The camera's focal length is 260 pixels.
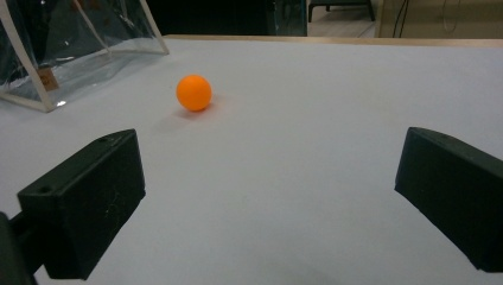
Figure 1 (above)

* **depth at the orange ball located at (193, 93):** 28.2 cm
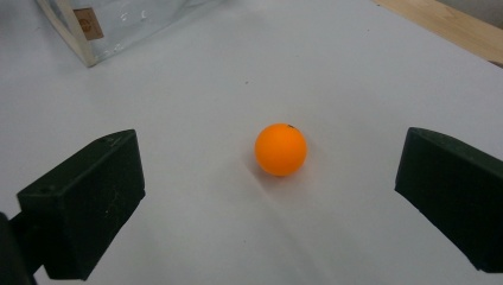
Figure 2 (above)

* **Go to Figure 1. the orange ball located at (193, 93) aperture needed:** 3.9 cm
